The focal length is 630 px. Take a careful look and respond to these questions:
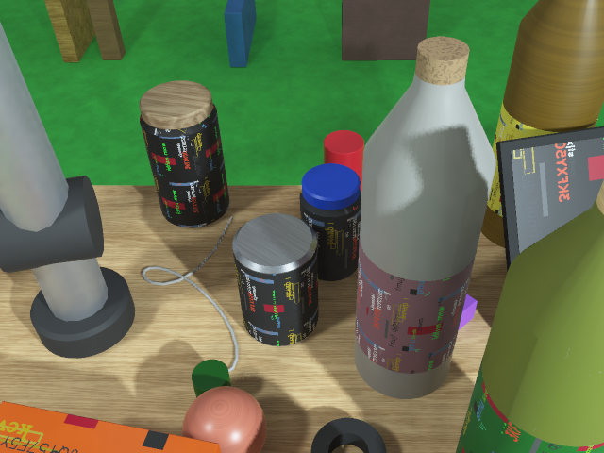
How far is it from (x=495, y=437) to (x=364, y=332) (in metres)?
0.16

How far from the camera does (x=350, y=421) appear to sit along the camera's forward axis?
515mm

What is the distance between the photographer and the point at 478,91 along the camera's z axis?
2.29m

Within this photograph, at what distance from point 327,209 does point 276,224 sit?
55 millimetres

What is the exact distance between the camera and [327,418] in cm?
53.8

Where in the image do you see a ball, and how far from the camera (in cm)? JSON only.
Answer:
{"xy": [226, 420], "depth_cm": 46.8}

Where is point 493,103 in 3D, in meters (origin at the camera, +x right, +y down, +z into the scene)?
(0.680, -0.438, 2.228)

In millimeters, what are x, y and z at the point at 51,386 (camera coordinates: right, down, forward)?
(-228, 146, 570)

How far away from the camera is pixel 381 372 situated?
533 millimetres

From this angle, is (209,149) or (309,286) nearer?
(309,286)

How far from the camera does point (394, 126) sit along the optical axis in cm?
39.5

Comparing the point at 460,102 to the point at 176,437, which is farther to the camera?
the point at 176,437

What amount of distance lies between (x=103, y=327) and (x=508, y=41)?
7.824ft

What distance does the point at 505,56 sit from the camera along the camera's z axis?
2472 millimetres

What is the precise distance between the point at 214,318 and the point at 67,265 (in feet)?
0.51

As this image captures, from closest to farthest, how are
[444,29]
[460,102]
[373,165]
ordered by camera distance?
[460,102] < [373,165] < [444,29]

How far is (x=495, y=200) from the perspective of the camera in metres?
0.66

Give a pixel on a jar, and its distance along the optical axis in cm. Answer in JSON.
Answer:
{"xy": [185, 152], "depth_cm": 64.0}

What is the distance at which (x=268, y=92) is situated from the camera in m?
2.33
